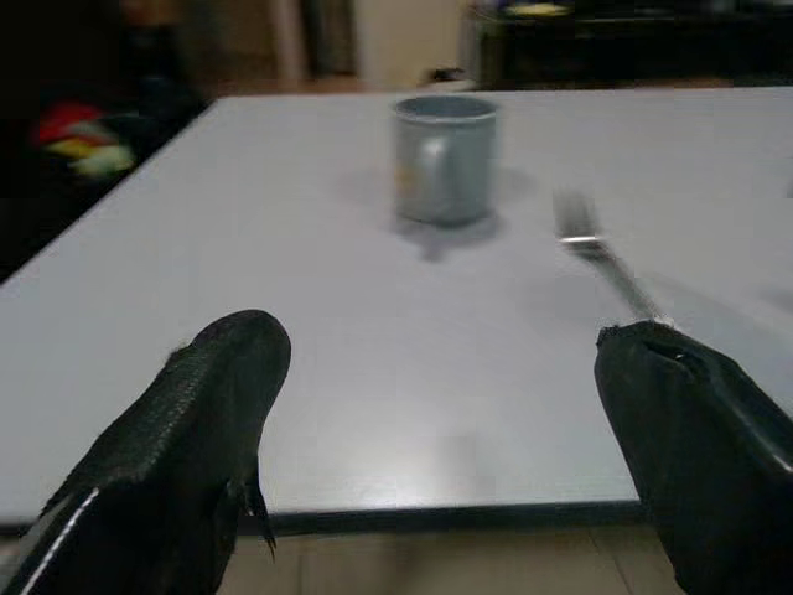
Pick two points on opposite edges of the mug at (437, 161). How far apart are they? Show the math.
Actual span ≈ 7.0 cm
Opposite edges: (394, 161), (492, 161)
Span in pixels = 492 - 394 = 98 px
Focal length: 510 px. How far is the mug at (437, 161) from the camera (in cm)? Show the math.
Distance = focal length * actual span / span in pixels = 510 * 7.0 / 98 = 36.4 cm
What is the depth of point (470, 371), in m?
0.249
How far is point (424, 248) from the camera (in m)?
0.352
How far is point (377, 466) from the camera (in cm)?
20.5
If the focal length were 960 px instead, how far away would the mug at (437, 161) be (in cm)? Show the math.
Distance = focal length * actual span / span in pixels = 960 * 7.0 / 98 = 68.6 cm
